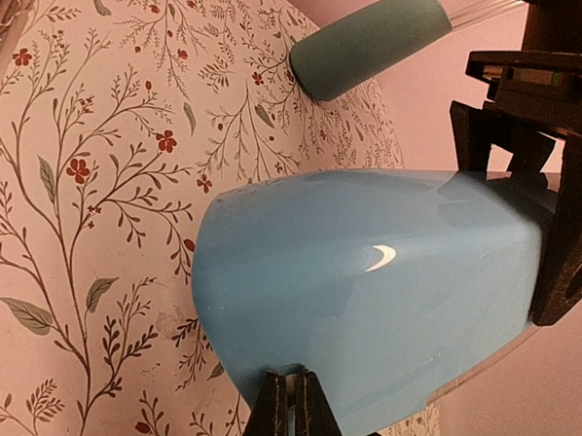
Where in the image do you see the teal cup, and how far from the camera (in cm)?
(368,42), 36.3 cm

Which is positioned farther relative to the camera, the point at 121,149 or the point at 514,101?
the point at 121,149

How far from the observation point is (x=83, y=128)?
18.5cm

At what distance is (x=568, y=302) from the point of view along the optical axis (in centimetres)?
9.9

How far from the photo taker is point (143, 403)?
0.172 metres

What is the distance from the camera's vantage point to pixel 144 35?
240mm

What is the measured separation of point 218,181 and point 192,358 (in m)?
0.143

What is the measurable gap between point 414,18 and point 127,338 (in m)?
0.423

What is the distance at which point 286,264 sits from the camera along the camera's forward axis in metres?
0.085

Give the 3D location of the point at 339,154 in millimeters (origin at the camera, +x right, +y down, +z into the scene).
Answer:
(68, -90, 462)

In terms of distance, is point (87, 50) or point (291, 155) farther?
point (291, 155)

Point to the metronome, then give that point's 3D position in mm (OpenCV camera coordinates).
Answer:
(363,275), at (19, 15, 84)

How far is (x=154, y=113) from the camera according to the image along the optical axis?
0.770 feet

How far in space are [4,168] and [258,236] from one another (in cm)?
16.5

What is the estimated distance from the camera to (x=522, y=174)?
126mm

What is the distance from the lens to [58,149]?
16.9 cm

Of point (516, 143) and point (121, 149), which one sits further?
point (121, 149)

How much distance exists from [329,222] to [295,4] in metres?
0.640

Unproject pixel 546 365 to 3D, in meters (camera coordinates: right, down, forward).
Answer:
(0.498, 0.288, 0.468)
